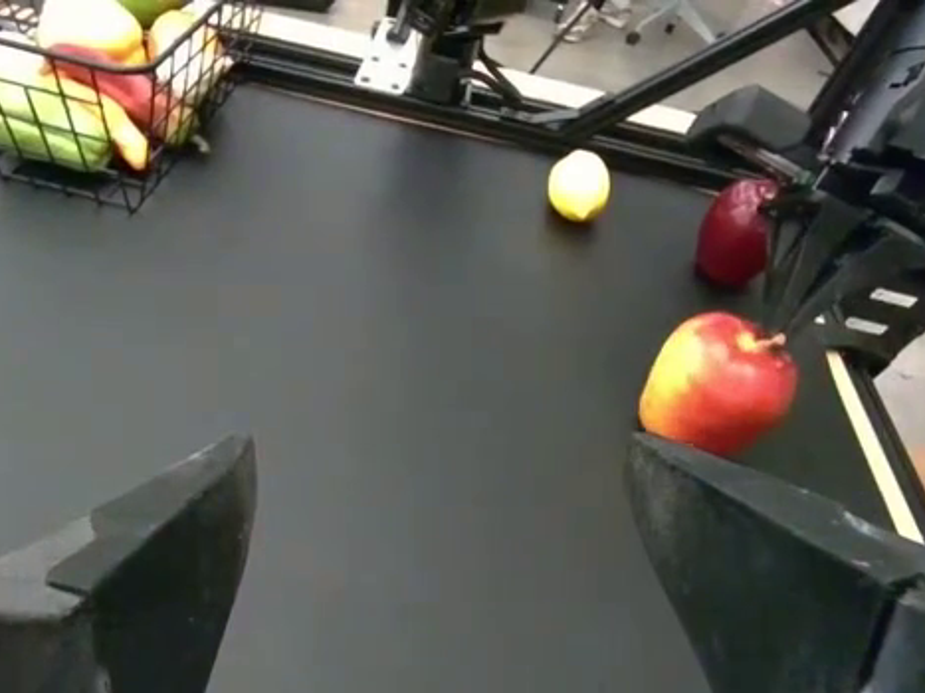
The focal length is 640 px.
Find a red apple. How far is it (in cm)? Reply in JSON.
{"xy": [735, 226], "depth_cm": 49.6}
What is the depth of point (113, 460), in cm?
34.0
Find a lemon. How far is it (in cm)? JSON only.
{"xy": [581, 175], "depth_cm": 54.0}
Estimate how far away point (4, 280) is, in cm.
41.5
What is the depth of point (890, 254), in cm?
32.2
